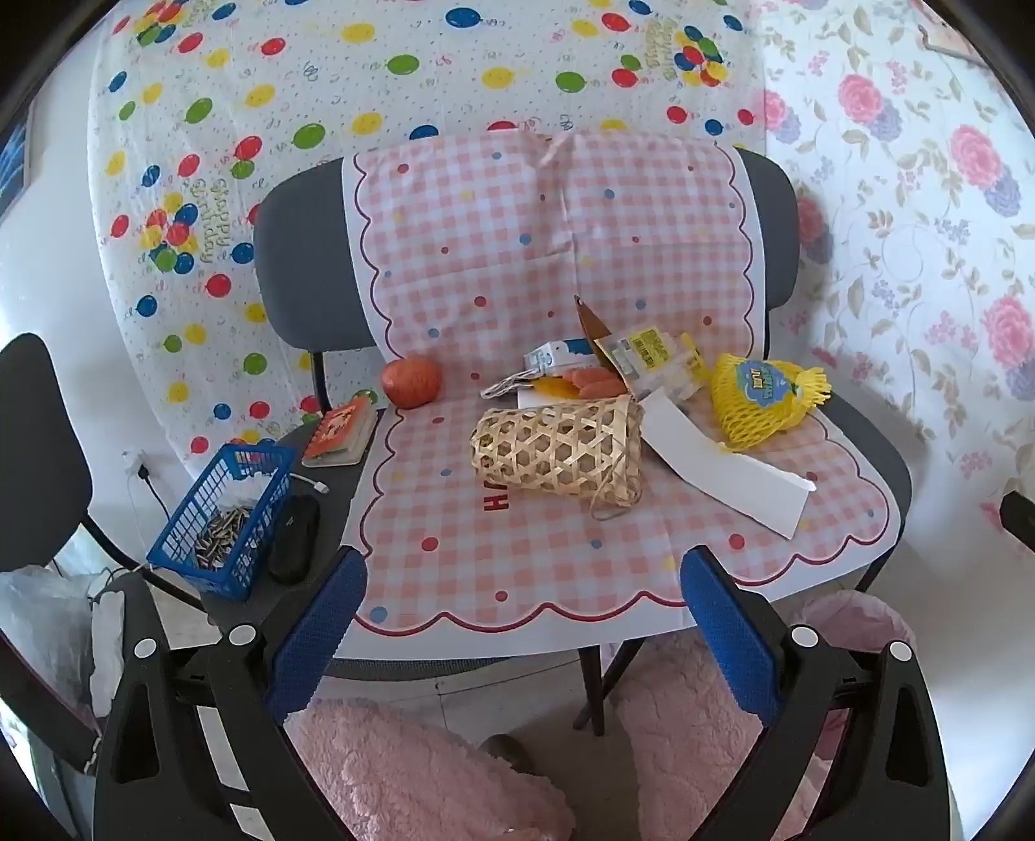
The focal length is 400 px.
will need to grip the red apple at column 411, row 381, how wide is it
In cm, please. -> 8.1 cm
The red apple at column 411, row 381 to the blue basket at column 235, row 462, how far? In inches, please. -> 9.7 in
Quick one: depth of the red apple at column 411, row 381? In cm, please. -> 50.2 cm
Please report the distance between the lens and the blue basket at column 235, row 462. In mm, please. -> 360 mm
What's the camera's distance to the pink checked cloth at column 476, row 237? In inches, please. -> 17.6 in
